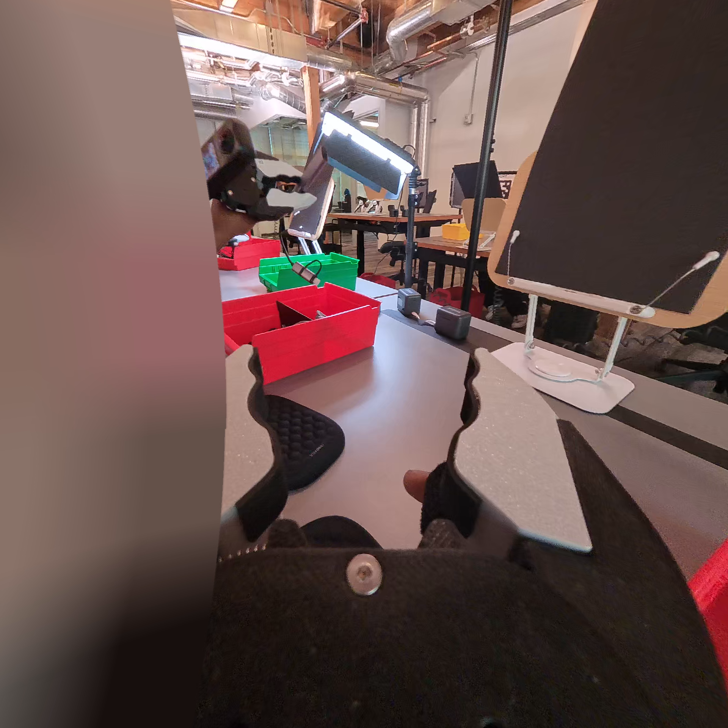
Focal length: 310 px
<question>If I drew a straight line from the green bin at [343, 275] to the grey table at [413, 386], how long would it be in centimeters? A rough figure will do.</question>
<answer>62</answer>
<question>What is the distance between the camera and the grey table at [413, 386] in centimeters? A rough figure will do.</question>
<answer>54</answer>
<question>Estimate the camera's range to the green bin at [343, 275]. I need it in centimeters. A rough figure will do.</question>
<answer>103</answer>
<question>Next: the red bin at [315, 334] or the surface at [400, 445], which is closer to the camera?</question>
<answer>surface at [400, 445]</answer>
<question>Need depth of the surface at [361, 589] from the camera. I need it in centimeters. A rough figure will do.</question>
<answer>5</answer>
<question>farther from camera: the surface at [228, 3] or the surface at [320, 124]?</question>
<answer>surface at [228, 3]</answer>
